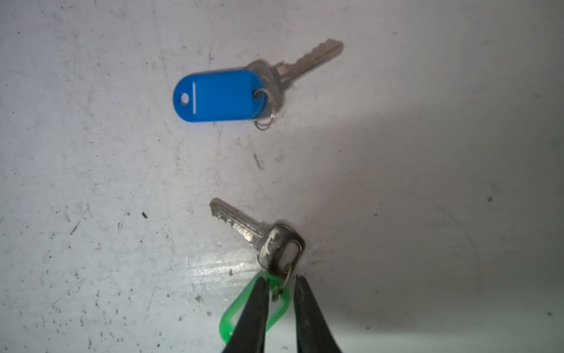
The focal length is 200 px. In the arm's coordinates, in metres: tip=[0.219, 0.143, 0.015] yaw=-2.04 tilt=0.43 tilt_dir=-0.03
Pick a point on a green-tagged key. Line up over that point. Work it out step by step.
Green-tagged key: at (241, 226)
Spot straight below the gripper: (284, 278)
Error right in the image ≈ -0.024 m
Error up in the image ≈ 0.025 m
Image right, in the arm's axes = (cos(yaw), sin(yaw)) = (cos(-2.04), sin(-2.04)) = (-0.452, -0.892)
Image up, in the arm's axes = (-sin(yaw), cos(yaw)) = (0.892, -0.452)
Move = error right * image right + error up * image up = -0.024 * (-0.452, -0.892) + 0.025 * (0.892, -0.452) = (0.033, 0.010) m
Target = tip + move = (0.219, 0.143) + (0.033, 0.010) = (0.252, 0.153) m
Length of the move = sqrt(0.033^2 + 0.010^2) = 0.034 m
Already lined up (within 0.02 m)? 0.034 >= 0.02, so no
